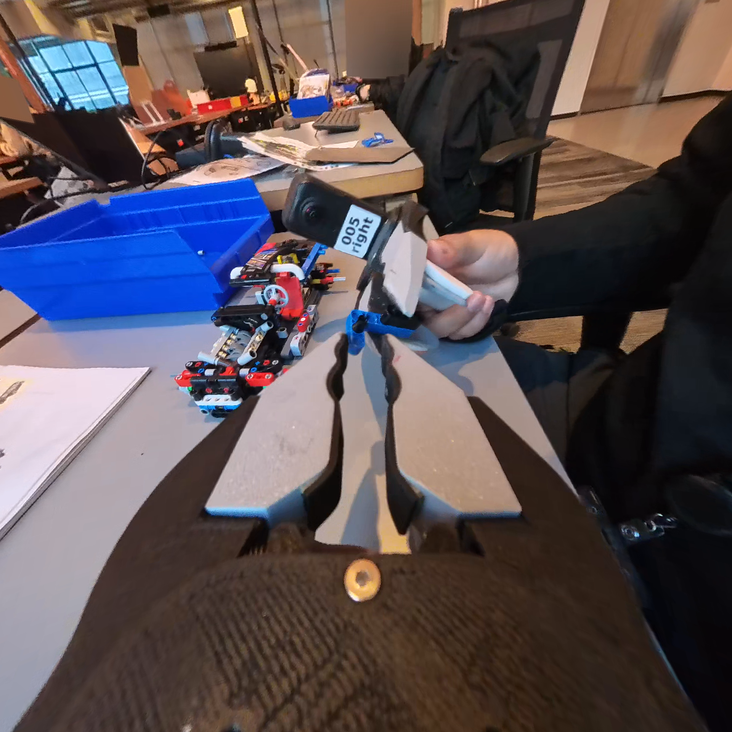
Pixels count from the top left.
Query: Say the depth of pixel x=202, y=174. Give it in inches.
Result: 23.2in.
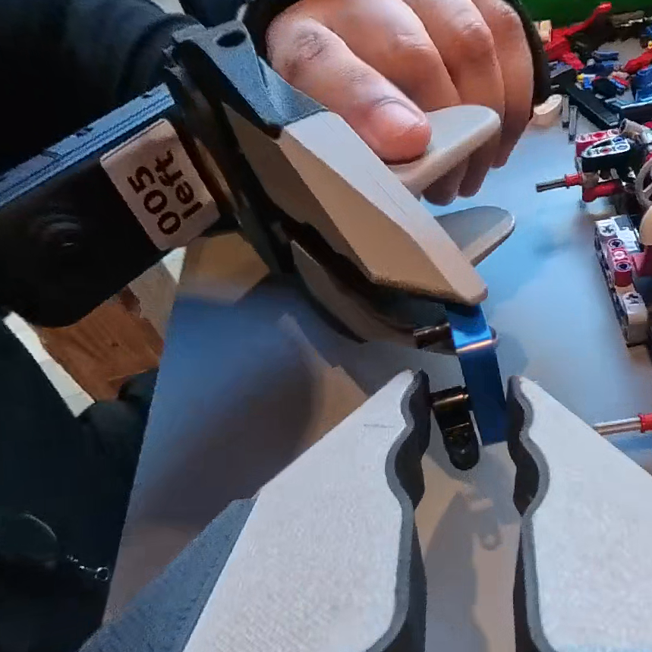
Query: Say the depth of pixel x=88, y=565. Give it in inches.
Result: 11.6in.
